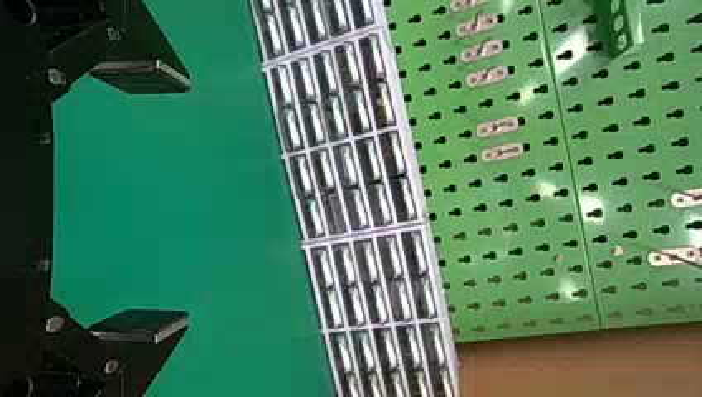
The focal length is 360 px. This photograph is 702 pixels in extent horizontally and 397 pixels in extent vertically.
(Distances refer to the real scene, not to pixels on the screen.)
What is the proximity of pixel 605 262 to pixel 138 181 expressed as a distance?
0.769 meters

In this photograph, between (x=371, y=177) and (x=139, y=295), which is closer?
(x=139, y=295)

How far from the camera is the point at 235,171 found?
0.508m

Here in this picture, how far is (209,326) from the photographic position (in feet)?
1.311

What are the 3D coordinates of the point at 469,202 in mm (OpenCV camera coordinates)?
(235, 2, 722)

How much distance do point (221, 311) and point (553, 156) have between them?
63.0 cm

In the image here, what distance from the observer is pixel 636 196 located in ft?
2.110

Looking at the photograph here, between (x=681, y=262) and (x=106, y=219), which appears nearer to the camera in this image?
(x=106, y=219)

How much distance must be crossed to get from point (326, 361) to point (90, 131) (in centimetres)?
53.2

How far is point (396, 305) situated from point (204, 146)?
1.313 feet

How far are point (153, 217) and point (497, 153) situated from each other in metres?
0.602

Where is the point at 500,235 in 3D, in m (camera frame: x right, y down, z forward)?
(0.296, 0.068, 0.713)

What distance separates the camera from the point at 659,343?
659 mm

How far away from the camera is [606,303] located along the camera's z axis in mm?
674

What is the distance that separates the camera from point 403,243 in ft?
1.988

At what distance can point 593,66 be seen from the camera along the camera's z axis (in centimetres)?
64.1

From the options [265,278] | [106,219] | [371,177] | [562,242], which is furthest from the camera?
[562,242]

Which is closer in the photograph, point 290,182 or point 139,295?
point 139,295

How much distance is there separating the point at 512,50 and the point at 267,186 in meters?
0.521

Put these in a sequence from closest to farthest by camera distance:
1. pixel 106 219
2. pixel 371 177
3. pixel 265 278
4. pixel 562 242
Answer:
pixel 106 219 → pixel 265 278 → pixel 371 177 → pixel 562 242

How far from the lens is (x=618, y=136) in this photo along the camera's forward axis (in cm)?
64.1

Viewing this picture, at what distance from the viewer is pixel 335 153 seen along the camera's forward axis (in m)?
0.623

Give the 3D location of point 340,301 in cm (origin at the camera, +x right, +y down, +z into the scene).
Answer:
(-2.2, 18.0, 64.2)
